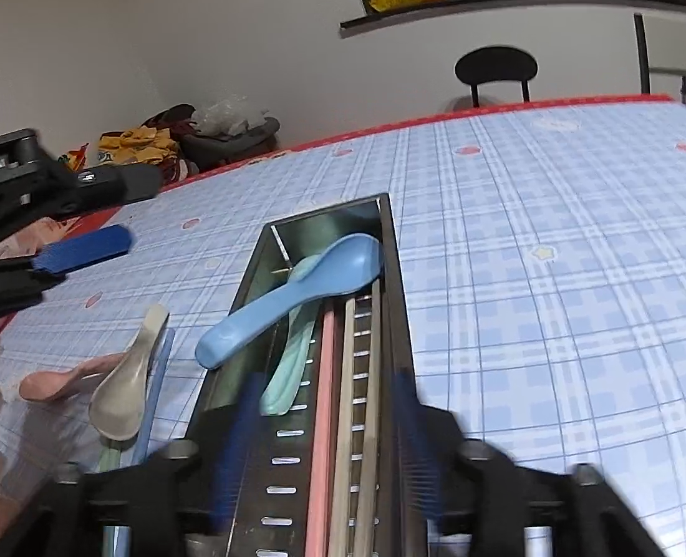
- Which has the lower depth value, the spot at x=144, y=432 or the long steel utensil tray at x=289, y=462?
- the long steel utensil tray at x=289, y=462
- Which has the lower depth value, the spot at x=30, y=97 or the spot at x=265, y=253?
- the spot at x=265, y=253
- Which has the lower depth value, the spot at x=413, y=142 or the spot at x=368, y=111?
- the spot at x=413, y=142
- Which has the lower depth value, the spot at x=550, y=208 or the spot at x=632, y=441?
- the spot at x=632, y=441
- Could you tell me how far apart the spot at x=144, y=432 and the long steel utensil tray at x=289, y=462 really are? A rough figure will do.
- 10 cm
